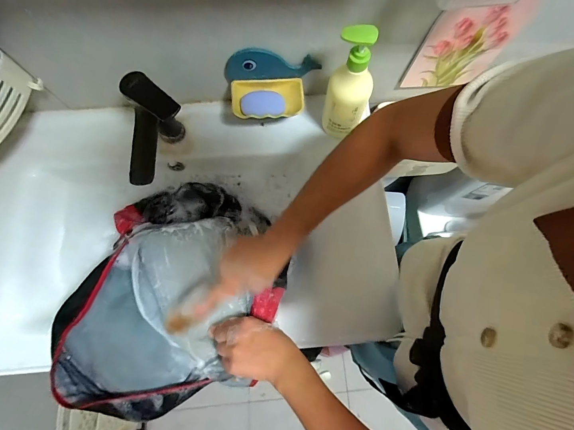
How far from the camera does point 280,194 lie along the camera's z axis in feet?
1.972

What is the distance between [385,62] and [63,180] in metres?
0.658

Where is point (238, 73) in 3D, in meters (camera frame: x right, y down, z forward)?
(-0.085, -0.249, 0.499)

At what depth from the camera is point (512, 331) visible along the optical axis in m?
0.198

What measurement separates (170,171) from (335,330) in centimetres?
44.4

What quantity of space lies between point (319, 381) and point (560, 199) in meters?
0.302

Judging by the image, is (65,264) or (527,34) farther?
(65,264)

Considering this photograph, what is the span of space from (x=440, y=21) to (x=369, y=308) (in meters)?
0.471

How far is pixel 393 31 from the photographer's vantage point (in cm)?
45.8

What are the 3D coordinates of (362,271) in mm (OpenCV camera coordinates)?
(137, 103, 512)

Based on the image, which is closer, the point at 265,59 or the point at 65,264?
the point at 265,59

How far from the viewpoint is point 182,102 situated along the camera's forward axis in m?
0.562

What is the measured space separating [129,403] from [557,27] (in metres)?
0.872

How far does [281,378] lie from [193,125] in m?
0.470

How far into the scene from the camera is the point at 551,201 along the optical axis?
0.602 ft

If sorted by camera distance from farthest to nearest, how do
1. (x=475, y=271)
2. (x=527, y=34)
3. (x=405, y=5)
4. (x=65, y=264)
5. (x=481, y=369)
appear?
(x=65, y=264)
(x=527, y=34)
(x=405, y=5)
(x=475, y=271)
(x=481, y=369)

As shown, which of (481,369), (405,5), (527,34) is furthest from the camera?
(527,34)

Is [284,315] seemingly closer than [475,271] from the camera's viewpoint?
No

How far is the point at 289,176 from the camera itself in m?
0.611

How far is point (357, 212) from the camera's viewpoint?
1.701 feet

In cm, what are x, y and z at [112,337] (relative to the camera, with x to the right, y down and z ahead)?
(-28.2, 19.8, 45.8)

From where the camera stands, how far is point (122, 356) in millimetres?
444

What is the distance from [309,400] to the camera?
0.327m
